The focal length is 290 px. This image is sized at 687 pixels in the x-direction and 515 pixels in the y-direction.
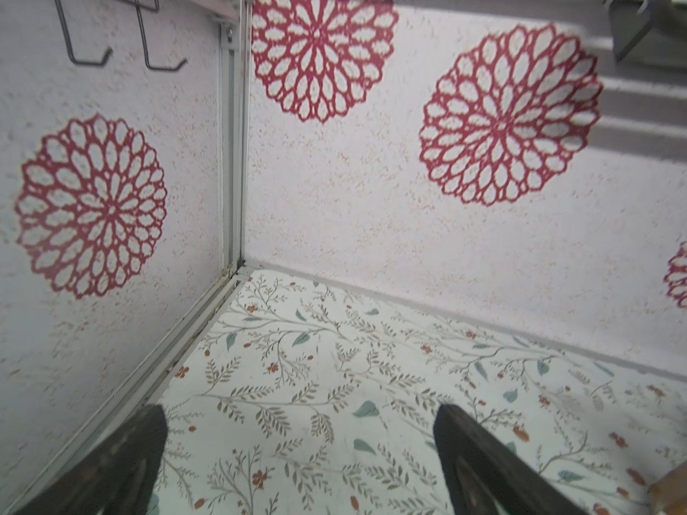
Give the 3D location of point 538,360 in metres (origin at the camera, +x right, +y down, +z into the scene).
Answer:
(0.278, 0.141, 0.470)

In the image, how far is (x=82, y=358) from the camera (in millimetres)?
264

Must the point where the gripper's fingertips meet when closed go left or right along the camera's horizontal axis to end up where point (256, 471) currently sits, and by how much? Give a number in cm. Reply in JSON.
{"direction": "left", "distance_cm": 6.4}

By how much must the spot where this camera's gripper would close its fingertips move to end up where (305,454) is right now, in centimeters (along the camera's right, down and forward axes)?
(-2.3, 12.8, 18.3)

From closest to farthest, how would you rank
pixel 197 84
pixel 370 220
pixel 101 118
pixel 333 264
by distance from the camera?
pixel 101 118 → pixel 197 84 → pixel 370 220 → pixel 333 264

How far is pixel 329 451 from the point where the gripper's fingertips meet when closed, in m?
0.231

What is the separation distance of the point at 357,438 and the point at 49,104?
15.26 inches

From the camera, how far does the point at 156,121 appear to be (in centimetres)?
30.1

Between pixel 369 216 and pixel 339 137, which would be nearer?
pixel 339 137

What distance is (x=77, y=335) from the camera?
0.254 metres

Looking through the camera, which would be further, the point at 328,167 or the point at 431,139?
the point at 328,167

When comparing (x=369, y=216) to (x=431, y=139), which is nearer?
(x=431, y=139)

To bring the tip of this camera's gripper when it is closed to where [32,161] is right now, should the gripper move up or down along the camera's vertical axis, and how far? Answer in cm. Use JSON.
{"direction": "up", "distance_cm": 11.9}

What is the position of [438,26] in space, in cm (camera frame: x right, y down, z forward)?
(11.7, -27.5, 38.6)

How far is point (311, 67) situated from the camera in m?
0.418

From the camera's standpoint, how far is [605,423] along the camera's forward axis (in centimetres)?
40.0

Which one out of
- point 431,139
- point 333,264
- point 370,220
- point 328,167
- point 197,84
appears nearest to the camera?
point 197,84

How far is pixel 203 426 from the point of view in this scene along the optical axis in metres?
0.271

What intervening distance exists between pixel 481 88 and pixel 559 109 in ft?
0.322

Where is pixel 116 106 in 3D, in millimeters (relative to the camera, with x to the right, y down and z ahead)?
(-218, -137, 245)

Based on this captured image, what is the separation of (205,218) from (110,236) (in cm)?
18.4

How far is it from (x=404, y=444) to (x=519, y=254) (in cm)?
34.4

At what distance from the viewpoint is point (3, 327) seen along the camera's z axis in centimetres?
18.6

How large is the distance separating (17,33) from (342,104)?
35.5cm

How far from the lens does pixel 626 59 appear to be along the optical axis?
1.009 ft

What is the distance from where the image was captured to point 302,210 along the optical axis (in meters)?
0.515

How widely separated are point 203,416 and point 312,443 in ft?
0.374
